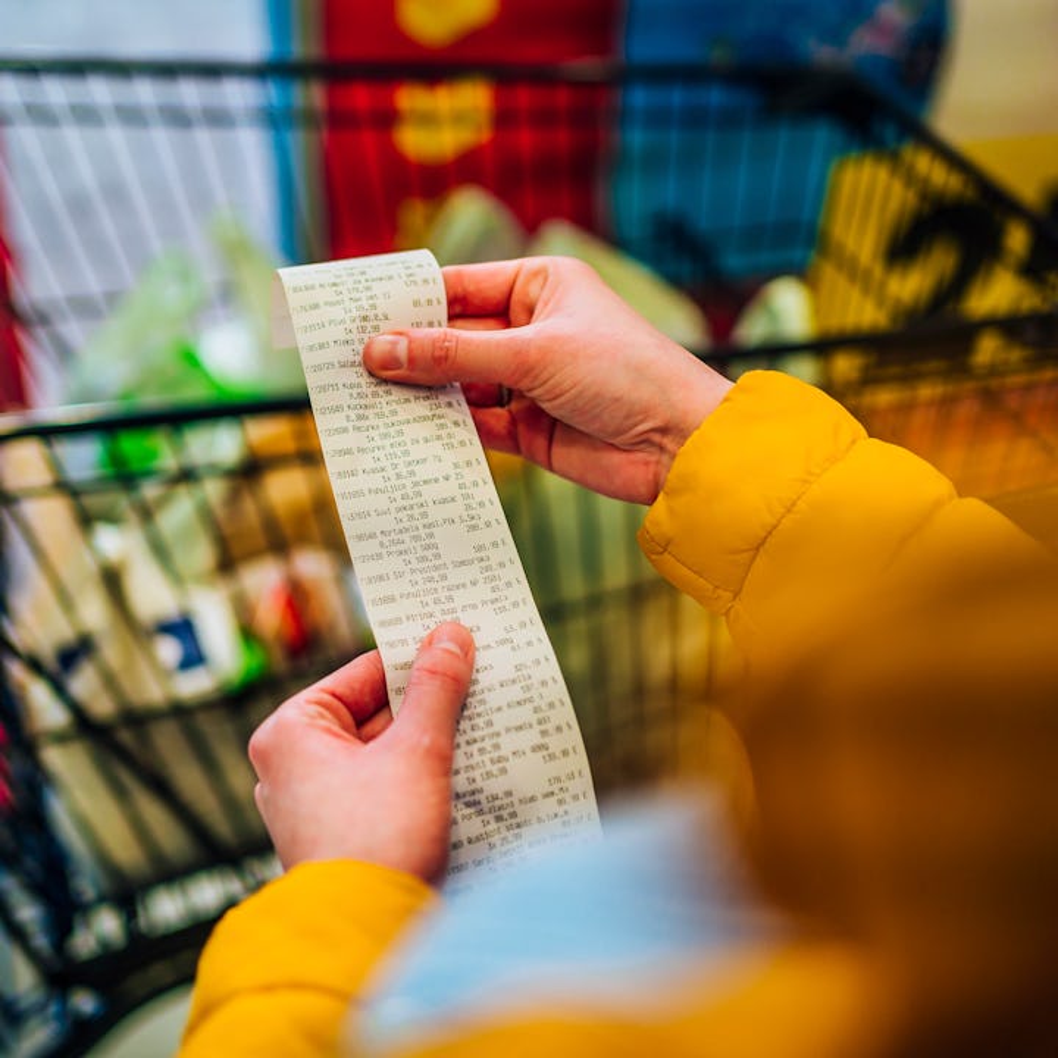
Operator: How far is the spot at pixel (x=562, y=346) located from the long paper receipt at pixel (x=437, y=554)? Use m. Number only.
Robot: 0.129
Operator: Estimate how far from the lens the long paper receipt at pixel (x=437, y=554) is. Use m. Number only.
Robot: 0.593
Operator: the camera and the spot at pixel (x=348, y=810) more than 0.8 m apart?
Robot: No.
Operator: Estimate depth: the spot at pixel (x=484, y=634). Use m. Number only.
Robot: 0.582
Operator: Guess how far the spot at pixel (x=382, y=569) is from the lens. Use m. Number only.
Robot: 0.587
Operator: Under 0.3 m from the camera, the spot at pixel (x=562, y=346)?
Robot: No.
